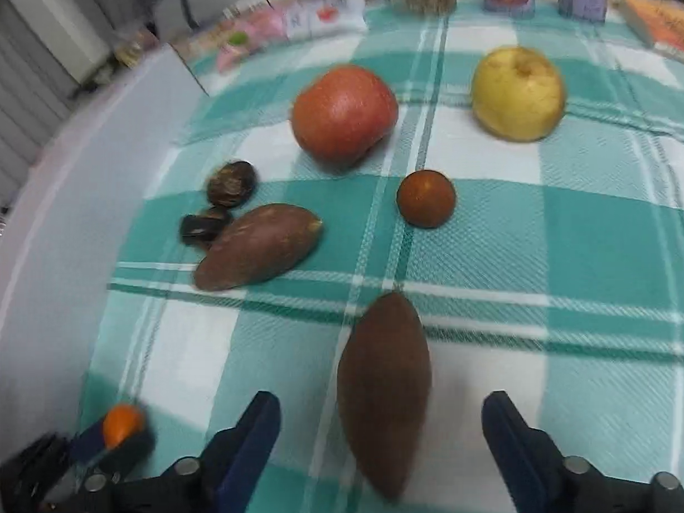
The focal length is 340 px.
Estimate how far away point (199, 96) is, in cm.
33.1
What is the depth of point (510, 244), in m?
0.168
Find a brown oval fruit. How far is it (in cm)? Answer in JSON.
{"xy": [384, 377], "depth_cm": 12.6}
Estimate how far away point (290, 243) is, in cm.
17.3
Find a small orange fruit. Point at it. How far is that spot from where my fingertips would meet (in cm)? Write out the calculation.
Where the fingertips would meet: pixel (381, 401), depth ~ 12.9 cm
Small orange fruit: pixel (425, 198), depth ~ 16.5 cm
Ahead = object depth - fingertip depth = 16.5 - 12.9 = 3.6 cm
Right of the fingertips ~ 2.2 cm
Down from the fingertips ~ -9.1 cm
Straight-line distance = sqrt(ahead**2 + right**2 + down**2) = sqrt(3.6**2 + 2.2**2 + (-9.1)**2) = 10.0 cm
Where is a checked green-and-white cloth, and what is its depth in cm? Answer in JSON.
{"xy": [623, 271], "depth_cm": 14.7}
